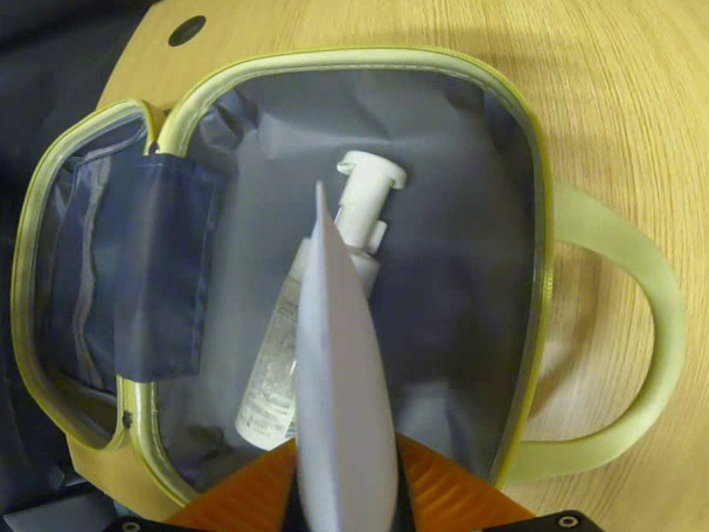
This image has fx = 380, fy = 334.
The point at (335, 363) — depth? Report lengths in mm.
Approximately 101 mm.

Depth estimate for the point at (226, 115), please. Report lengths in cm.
22.4 cm.

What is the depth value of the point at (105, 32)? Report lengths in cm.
It's about 29.7 cm away.

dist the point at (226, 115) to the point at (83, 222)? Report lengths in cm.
19.8 cm or so.

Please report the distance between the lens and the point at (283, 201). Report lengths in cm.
Estimated at 23.9 cm.

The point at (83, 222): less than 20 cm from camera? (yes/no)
No

